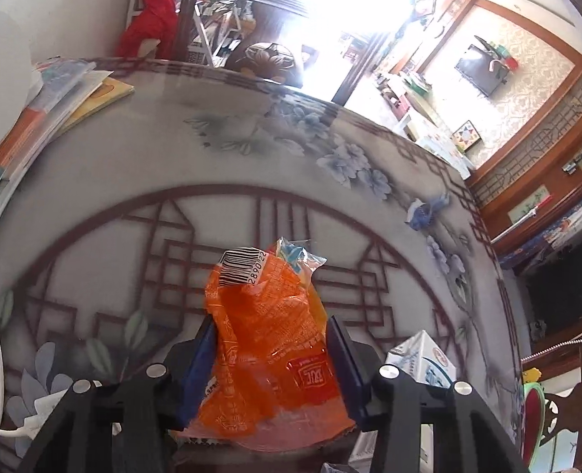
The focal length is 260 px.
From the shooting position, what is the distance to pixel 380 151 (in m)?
0.365

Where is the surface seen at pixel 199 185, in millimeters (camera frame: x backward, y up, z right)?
(-200, 42, -73)

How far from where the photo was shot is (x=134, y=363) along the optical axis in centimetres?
11.6

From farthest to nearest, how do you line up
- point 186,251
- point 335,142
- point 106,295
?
point 335,142, point 186,251, point 106,295

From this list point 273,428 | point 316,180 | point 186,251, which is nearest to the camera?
point 273,428

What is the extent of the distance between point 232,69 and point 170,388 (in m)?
0.541

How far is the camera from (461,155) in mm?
2034

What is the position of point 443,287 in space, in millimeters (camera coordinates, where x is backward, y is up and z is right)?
(-264, -56, 178)

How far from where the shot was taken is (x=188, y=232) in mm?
175

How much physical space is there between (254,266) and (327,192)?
0.159m

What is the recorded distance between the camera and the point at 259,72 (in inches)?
17.71

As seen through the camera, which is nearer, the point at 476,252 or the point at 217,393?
the point at 217,393

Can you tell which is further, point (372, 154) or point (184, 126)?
point (372, 154)

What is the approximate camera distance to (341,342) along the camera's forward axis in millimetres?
95

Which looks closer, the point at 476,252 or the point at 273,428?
the point at 273,428

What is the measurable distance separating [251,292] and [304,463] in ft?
0.403

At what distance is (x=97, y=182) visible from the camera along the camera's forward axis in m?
0.162

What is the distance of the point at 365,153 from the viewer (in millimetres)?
340

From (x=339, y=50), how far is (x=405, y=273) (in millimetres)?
4948

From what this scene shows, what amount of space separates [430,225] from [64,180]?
16.07 inches

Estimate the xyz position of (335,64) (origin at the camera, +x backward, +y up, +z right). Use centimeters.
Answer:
(-319.0, 251.3, 68.4)

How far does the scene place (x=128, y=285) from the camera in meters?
0.138

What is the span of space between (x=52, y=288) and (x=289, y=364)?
0.503ft
